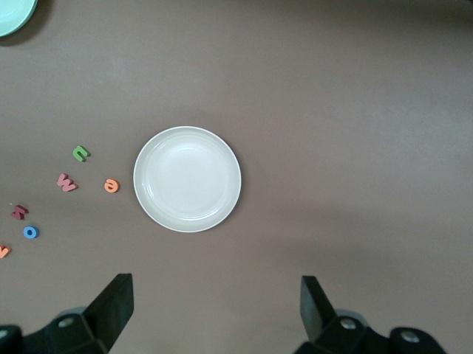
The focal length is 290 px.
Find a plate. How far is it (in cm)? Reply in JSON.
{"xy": [186, 173], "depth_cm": 54.3}
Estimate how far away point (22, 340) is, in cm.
10.0
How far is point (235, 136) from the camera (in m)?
0.536
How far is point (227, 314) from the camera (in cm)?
59.3
